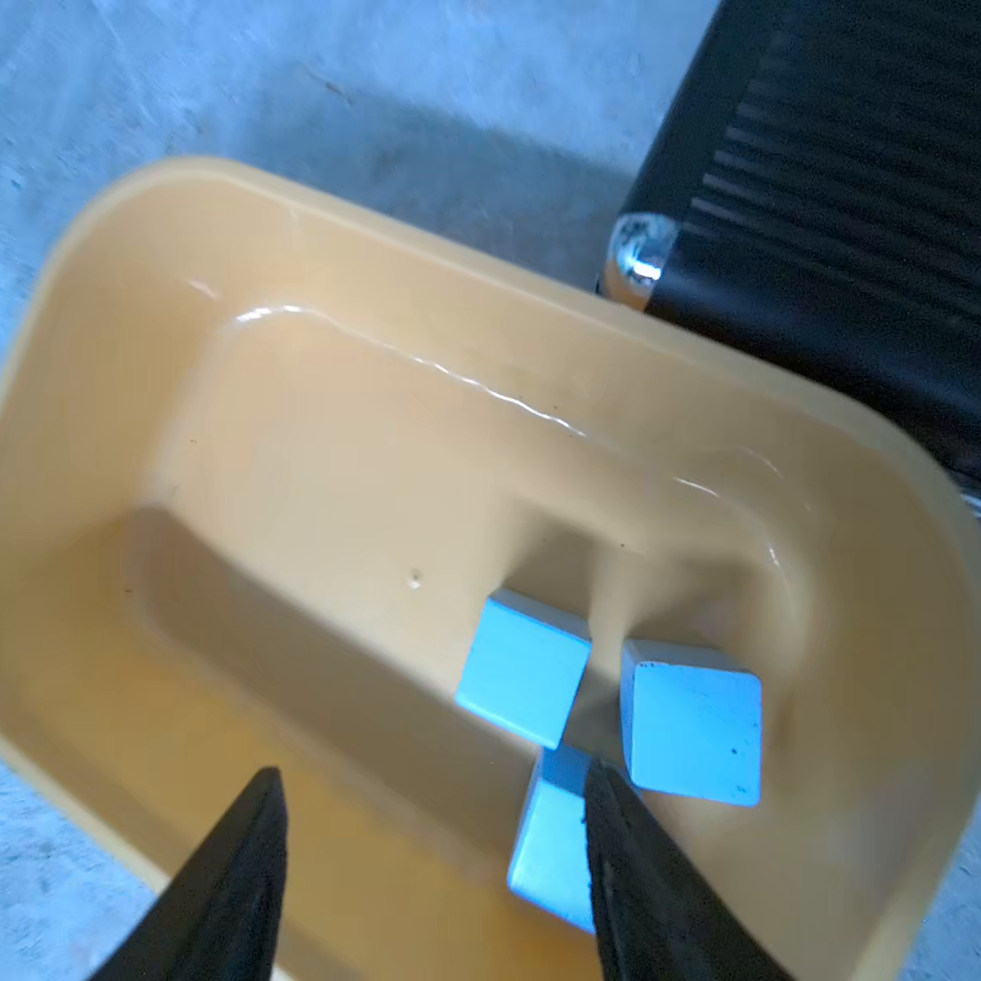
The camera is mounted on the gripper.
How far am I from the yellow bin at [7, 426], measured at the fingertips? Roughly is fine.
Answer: approximately 0.16 m
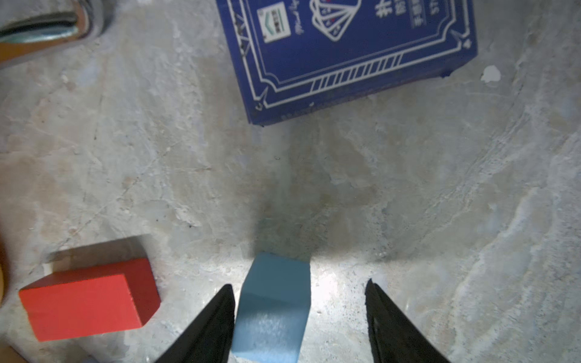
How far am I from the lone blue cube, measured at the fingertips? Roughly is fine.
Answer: approximately 0.02 m
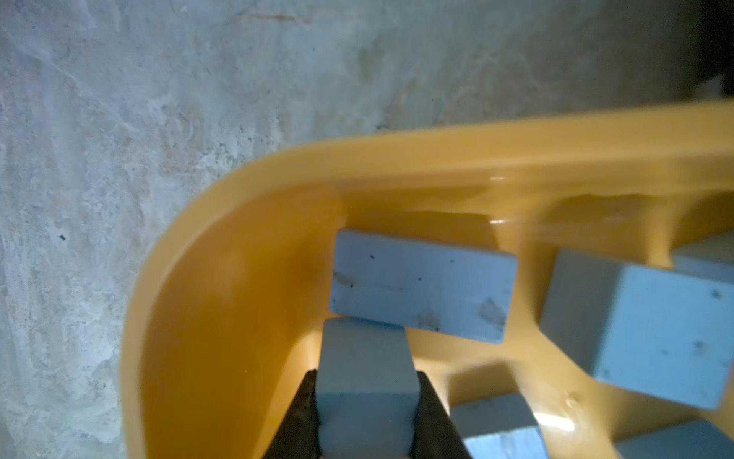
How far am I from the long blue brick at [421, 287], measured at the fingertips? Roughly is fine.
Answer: approximately 0.04 m
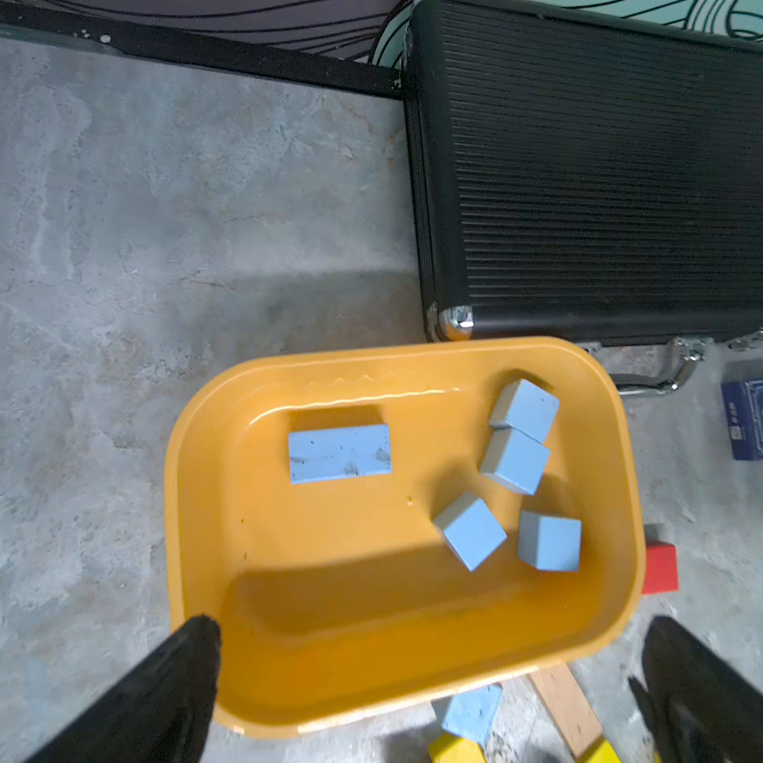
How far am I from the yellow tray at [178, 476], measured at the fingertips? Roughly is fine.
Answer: approximately 0.16 m
